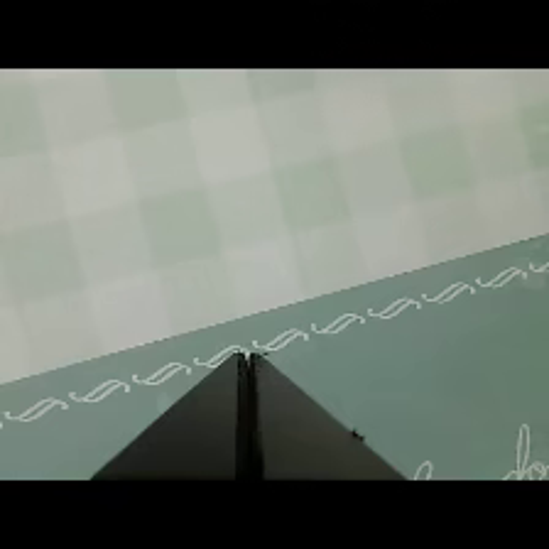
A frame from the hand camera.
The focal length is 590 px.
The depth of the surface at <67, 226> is 32.8 centimeters.
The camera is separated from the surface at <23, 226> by 32.5 centimeters.
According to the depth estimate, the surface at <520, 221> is 36.1 centimeters from the camera.
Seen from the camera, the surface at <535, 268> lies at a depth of 36.2 centimeters.
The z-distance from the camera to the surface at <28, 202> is 32.6 centimeters.
